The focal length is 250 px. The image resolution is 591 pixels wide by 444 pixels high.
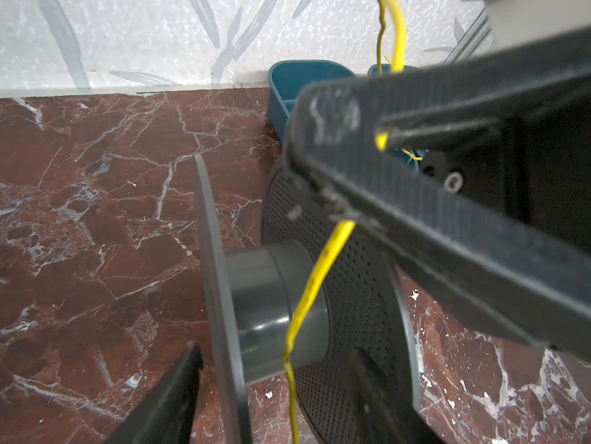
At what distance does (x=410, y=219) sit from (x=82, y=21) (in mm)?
461

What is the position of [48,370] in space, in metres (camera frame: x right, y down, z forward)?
(-0.210, 0.118, 0.194)

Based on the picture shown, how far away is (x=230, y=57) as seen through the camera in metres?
0.423

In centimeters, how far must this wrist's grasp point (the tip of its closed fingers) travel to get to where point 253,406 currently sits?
17.8

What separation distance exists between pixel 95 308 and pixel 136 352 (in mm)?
58

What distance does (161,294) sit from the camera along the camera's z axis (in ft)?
0.812

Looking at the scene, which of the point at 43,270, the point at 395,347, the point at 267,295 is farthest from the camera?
the point at 43,270

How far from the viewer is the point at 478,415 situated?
0.970 feet

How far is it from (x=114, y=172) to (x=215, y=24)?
262 mm

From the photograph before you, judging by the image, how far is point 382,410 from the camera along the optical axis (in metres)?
0.069

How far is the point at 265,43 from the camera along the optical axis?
43.2 cm

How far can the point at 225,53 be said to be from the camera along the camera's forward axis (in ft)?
1.358

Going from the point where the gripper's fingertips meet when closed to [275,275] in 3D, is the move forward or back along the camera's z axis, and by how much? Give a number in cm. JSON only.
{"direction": "forward", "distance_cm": 5.4}

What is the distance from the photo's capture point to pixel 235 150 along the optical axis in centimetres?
36.3

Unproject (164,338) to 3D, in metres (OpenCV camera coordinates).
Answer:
(-0.128, 0.105, 0.231)

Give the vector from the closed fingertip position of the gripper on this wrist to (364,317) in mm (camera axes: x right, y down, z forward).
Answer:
(40, -10, 23)

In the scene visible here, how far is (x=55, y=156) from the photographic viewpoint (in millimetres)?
277

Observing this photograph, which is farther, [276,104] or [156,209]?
[276,104]

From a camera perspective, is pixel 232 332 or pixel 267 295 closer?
pixel 232 332

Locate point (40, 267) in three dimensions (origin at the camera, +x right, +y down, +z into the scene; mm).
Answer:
(-251, 42, 223)

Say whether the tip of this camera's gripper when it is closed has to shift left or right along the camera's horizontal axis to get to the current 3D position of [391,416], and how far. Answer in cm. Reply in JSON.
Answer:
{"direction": "right", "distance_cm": 3.3}

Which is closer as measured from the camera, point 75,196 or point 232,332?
point 232,332

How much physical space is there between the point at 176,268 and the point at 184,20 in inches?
13.23

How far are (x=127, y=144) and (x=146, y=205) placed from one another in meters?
0.095

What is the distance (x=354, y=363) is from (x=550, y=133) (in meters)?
0.082

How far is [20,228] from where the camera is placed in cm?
23.2

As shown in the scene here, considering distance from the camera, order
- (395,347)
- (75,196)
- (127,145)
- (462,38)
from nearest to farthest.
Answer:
(395,347), (75,196), (127,145), (462,38)
